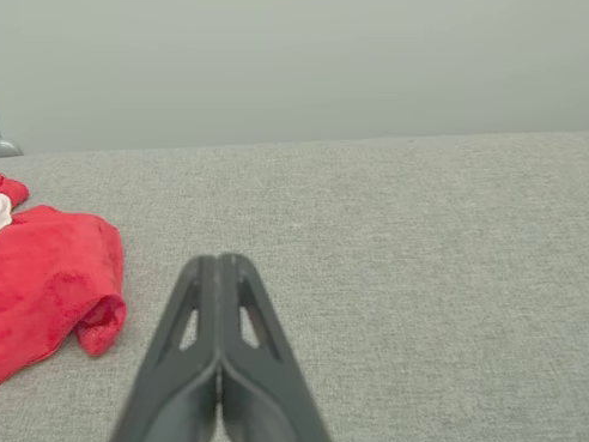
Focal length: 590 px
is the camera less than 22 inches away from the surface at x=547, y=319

yes

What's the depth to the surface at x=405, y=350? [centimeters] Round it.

28 centimeters

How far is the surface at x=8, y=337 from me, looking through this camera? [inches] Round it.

10 inches

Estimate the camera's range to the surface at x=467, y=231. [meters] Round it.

0.36 meters

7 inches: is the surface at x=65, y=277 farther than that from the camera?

yes

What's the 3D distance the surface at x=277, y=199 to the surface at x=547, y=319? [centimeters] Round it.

17 centimeters

